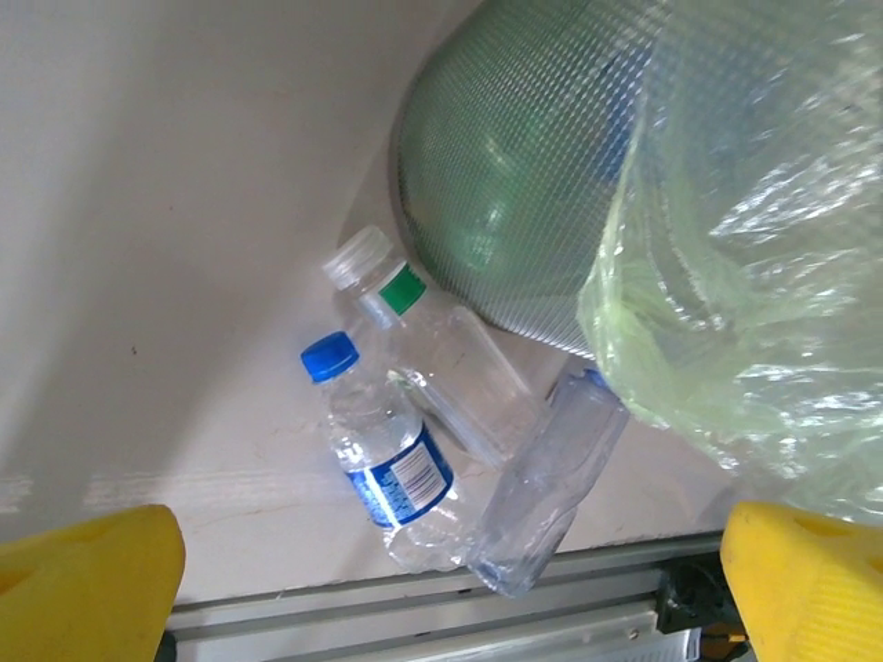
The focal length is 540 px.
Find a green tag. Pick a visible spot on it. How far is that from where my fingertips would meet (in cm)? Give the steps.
Where the fingertips would meet: at (451, 532), depth ≈ 9.4 cm
Green tag: at (403, 290), depth ≈ 31.1 cm
Ahead = object depth - fingertip depth = 31.1 - 9.4 = 21.7 cm
Right of the fingertips ≈ -2.4 cm
Down from the fingertips ≈ -5.8 cm
Total distance = √(ahead² + right² + down²) = √(21.7² + (-2.4)² + (-5.8)²) = 22.6 cm
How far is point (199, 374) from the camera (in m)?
0.30
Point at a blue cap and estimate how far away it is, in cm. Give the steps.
Pixel: (329, 355)
Opposite edges: (307, 370), (351, 343)
Apparent size = √((351 - 307)² + (370 - 343)²) = 52 px
True size ≈ 2.9 cm
Depth = focal length · true size / apparent size = 540 · 2.9 / 52 = 30.1 cm
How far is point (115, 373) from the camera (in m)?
0.28
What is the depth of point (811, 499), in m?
0.12
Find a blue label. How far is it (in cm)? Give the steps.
Pixel: (403, 488)
Opposite edges: (366, 506), (442, 457)
Apparent size = √((442 - 366)² + (506 - 457)²) = 90 px
True size ≈ 5.3 cm
Depth = focal length · true size / apparent size = 540 · 5.3 / 90 = 31.8 cm
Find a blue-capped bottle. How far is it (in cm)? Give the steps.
Pixel: (381, 442)
Opposite edges: (320, 341), (453, 567)
Apparent size = √((453 - 320)² + (567 - 341)²) = 262 px
True size ≈ 16.3 cm
Depth = focal length · true size / apparent size = 540 · 16.3 / 262 = 33.6 cm
